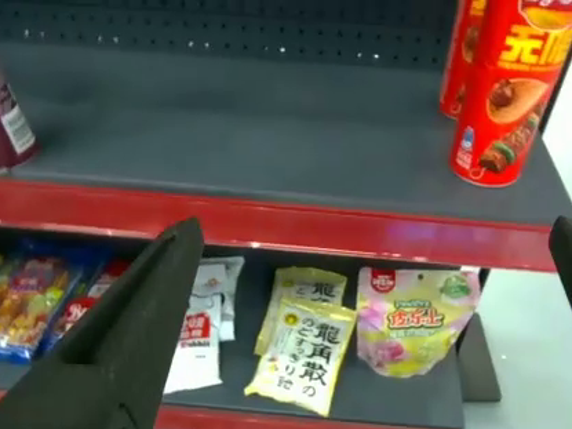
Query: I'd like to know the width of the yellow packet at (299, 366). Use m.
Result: ~0.122 m.
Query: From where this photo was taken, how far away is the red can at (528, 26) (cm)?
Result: ~32.2 cm.
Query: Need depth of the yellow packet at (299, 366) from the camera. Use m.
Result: ~0.738 m.
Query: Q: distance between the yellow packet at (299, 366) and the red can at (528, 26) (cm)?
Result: ~57.9 cm.
